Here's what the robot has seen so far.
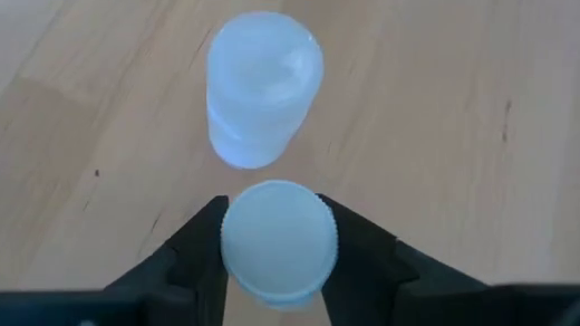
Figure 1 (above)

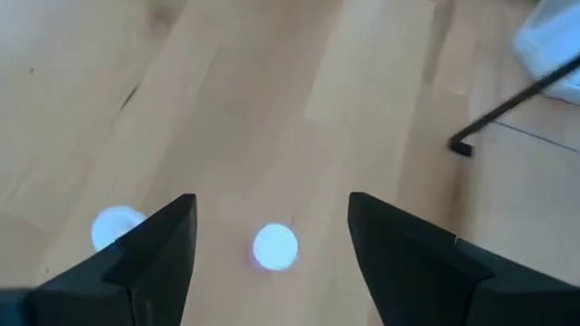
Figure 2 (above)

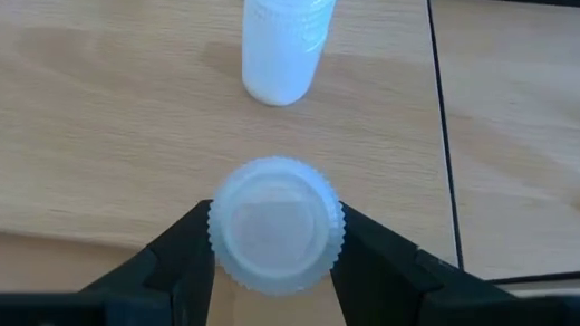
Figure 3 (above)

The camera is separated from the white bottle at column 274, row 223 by 9 cm.
